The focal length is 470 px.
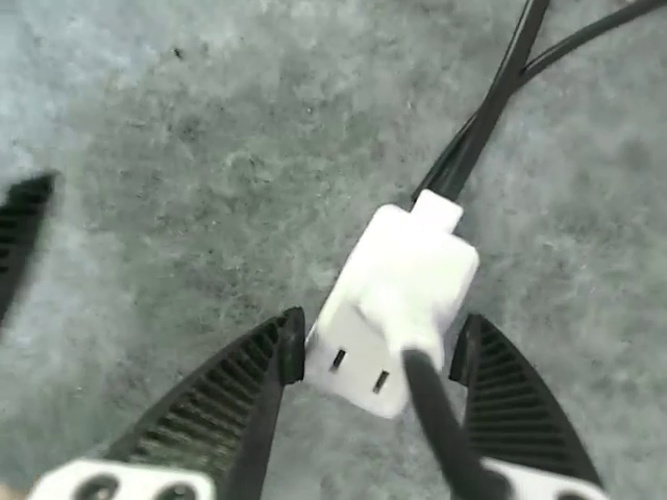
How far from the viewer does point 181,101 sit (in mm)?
132

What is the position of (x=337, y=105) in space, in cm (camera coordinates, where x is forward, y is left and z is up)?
(12.7, 0.2, 3.9)

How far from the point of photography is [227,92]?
13.0 cm

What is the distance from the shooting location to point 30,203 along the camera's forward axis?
0.315ft

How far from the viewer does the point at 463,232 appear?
0.13 meters

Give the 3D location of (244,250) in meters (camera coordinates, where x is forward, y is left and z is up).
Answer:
(0.136, 0.029, 0.000)

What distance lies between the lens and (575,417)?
131 mm

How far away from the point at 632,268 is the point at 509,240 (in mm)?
32

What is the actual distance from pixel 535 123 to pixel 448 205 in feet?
0.10

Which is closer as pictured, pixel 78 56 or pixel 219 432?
pixel 219 432

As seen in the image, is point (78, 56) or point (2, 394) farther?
point (2, 394)

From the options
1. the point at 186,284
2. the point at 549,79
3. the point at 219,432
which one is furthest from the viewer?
the point at 186,284

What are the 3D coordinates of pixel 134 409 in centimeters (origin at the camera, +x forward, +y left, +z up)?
(14.9, 6.6, -5.0)

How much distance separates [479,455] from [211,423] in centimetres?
4.8

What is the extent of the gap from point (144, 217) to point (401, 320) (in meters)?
0.08

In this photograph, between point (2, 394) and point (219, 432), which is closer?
point (219, 432)

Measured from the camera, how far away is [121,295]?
14.3 centimetres

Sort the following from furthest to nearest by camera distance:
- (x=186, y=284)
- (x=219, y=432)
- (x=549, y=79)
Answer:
1. (x=186, y=284)
2. (x=549, y=79)
3. (x=219, y=432)

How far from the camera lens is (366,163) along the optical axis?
0.420 feet

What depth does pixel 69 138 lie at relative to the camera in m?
0.14

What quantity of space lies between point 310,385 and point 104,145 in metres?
0.09

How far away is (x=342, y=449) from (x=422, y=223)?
75 millimetres

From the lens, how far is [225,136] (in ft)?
0.43
